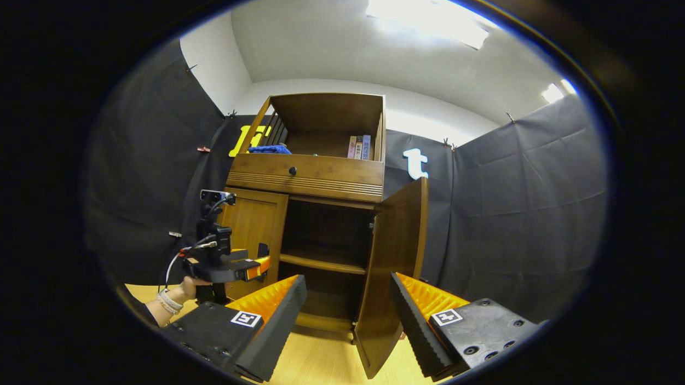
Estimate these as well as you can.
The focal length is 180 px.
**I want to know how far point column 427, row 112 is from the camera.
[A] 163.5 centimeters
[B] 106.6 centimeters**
[A]

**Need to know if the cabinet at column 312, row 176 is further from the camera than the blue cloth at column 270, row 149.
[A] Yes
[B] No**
[B]

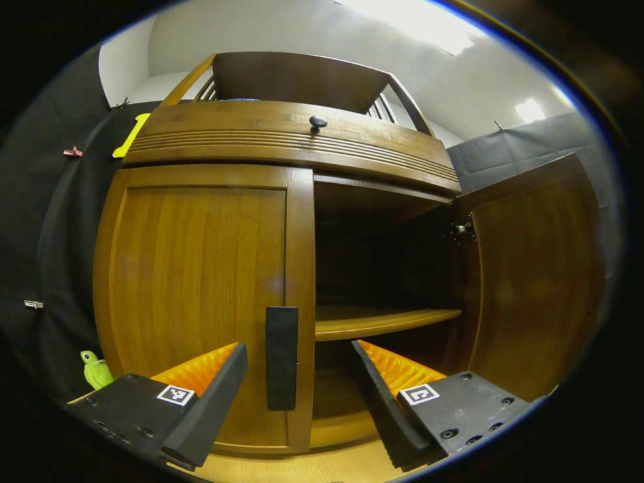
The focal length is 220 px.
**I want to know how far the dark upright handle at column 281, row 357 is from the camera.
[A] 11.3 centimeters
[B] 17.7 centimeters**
[B]

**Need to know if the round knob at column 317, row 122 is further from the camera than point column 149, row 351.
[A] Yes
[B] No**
[A]

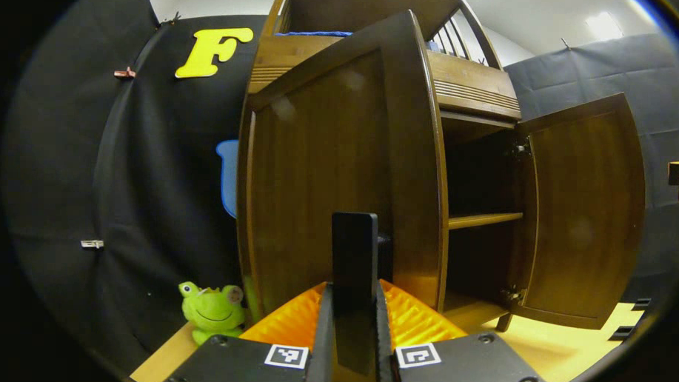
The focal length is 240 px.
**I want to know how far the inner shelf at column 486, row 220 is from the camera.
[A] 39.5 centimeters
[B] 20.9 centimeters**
[A]

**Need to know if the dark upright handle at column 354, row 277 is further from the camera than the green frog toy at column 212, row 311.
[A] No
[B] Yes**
[A]

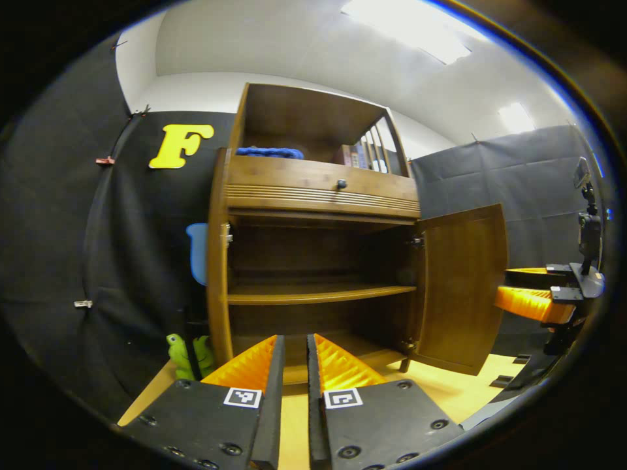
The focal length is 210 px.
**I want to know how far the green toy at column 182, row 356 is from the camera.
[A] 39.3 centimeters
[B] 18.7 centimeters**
[A]

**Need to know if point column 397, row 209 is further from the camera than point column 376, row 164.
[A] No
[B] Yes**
[A]

